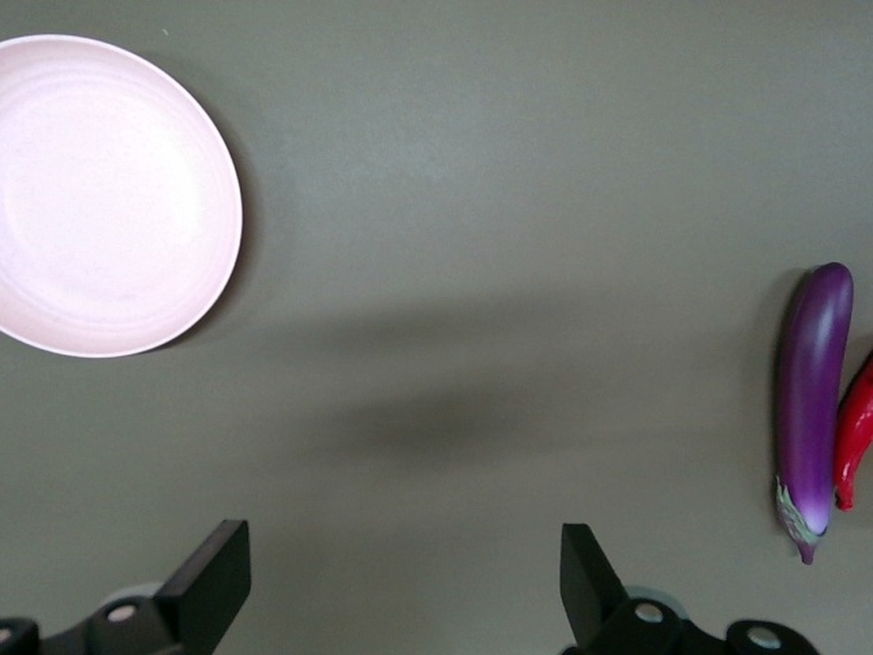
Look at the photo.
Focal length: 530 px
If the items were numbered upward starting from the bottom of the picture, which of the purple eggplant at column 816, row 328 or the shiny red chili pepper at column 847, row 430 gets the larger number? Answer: the purple eggplant
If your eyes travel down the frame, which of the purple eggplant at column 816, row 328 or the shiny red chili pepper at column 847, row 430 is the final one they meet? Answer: the shiny red chili pepper
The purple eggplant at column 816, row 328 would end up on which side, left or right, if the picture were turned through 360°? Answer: right
